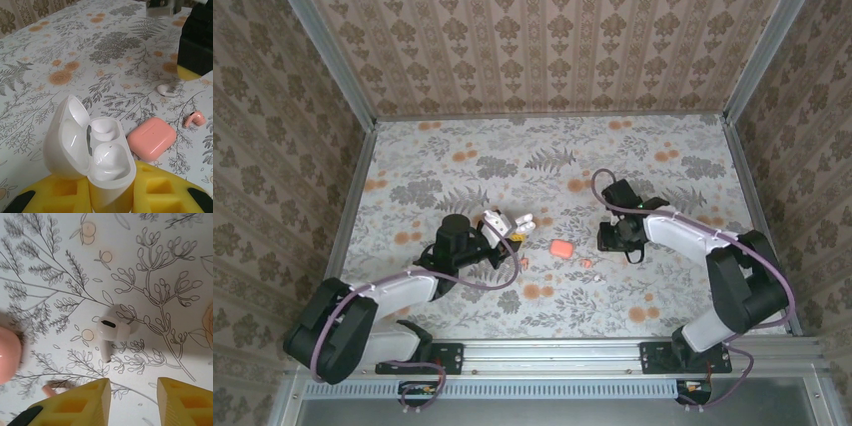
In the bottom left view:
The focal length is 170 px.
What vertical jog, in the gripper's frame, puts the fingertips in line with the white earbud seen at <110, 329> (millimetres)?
up: 19 mm
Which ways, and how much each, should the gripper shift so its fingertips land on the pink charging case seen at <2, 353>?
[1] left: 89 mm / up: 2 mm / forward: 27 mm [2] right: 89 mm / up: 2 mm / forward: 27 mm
1
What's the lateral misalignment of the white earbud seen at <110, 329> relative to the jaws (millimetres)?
left: 14 mm
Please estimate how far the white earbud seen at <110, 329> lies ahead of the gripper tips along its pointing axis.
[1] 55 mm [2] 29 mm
2
